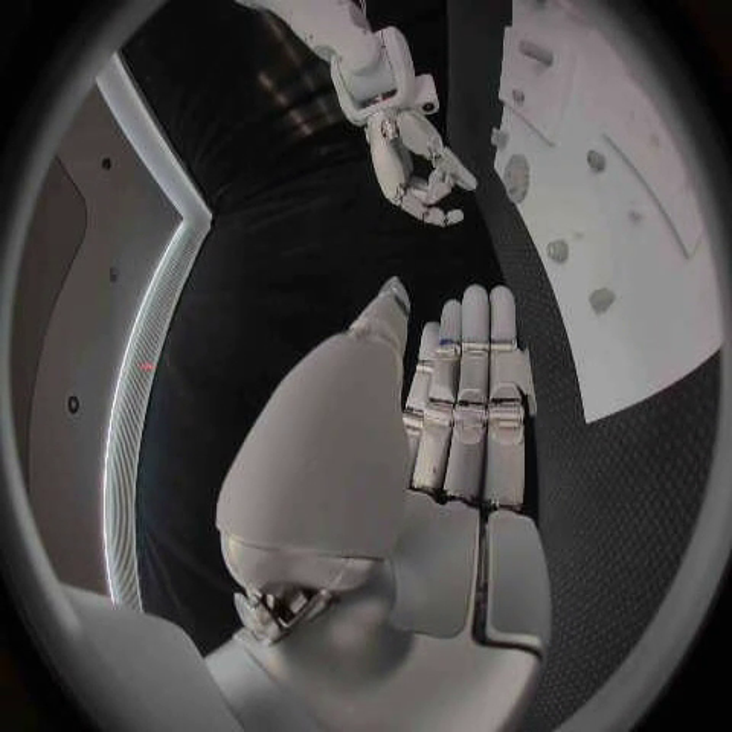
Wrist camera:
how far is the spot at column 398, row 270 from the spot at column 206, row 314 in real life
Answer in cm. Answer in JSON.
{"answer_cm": 111.7}
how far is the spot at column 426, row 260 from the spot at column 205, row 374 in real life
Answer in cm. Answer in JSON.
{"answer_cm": 115.0}
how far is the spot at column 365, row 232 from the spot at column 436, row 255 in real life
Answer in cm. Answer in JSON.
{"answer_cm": 36.2}
